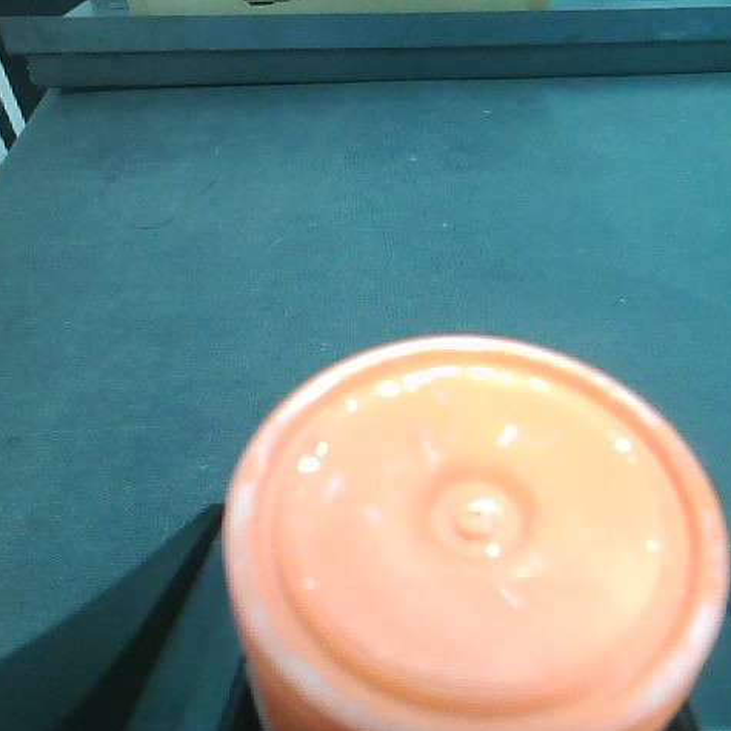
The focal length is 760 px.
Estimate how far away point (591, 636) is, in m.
0.072
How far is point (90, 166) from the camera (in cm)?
74.3
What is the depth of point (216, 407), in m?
0.516
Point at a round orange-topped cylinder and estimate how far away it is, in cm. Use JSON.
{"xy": [477, 545], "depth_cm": 7.9}
